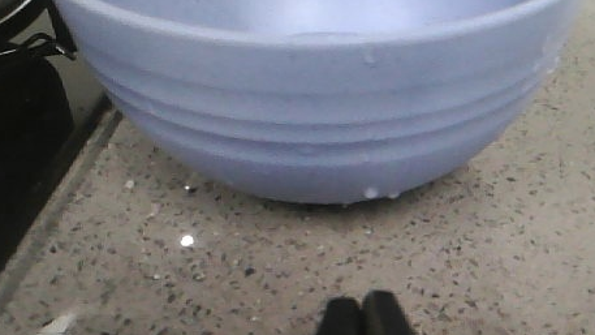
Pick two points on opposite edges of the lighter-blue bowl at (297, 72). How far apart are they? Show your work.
Real span ≈ 11.5 cm
Opposite edges: (74, 36), (565, 36)
Apparent span = 565 − 74 = 491 px
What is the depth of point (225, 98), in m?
0.133
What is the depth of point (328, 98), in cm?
12.9
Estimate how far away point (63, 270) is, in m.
0.174
